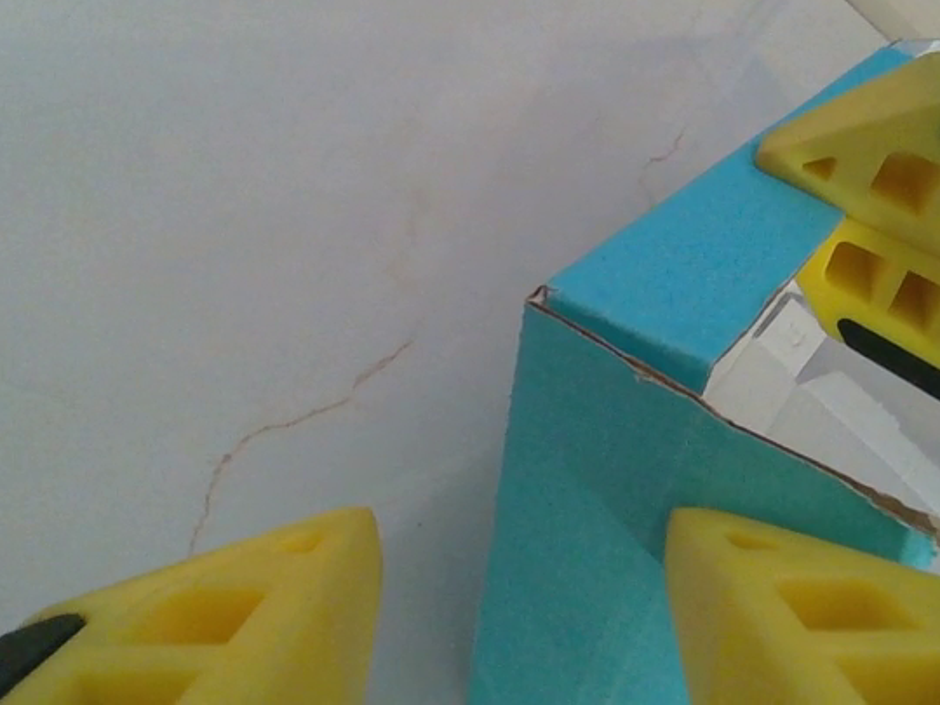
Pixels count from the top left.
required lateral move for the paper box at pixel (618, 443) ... right
